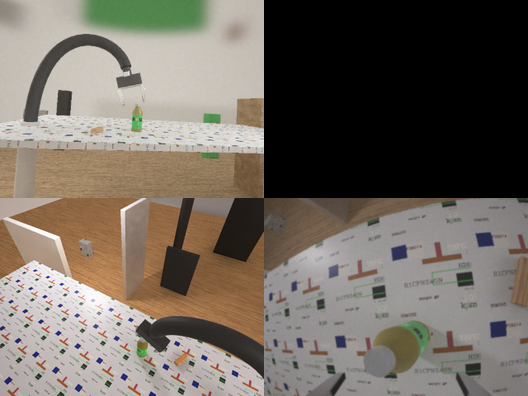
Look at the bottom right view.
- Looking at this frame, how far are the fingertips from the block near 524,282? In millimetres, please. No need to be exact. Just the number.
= 235
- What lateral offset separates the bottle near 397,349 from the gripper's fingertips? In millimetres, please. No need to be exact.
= 4 left
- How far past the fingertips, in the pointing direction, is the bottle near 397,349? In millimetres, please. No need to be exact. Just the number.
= 25
